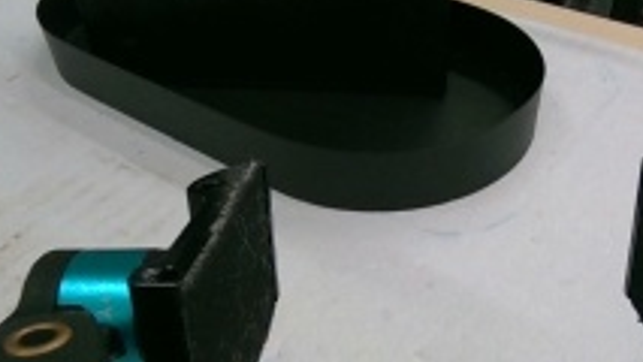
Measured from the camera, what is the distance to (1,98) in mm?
371

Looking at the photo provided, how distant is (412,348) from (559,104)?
0.175m

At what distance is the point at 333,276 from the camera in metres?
0.244

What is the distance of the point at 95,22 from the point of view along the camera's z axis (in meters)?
0.357

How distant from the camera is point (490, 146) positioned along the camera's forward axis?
265mm

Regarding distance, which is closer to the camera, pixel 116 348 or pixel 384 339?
pixel 116 348

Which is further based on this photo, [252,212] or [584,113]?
[584,113]

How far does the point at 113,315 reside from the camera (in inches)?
3.31

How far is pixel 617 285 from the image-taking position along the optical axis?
228 mm

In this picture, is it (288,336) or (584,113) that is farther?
(584,113)

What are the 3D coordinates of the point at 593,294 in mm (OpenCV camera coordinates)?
(98, 41, 225)

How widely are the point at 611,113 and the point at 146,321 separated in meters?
0.297

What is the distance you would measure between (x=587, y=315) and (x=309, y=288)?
0.100m

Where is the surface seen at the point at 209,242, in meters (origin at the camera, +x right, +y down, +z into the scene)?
(-0.014, 0.008, 0.084)

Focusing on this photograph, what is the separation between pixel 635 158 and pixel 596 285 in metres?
0.088

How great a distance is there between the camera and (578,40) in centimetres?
38.3

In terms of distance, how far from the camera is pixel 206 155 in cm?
31.2

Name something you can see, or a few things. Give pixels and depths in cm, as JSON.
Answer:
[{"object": "tray", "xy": [427, 167], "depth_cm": 25.8}]
